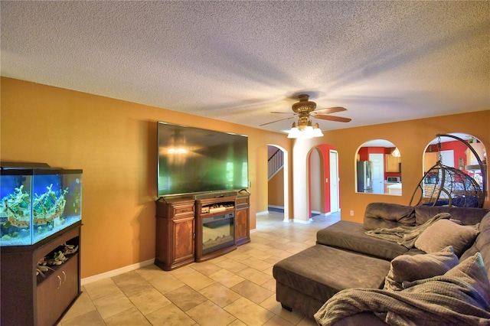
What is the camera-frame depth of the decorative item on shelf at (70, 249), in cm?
246.5
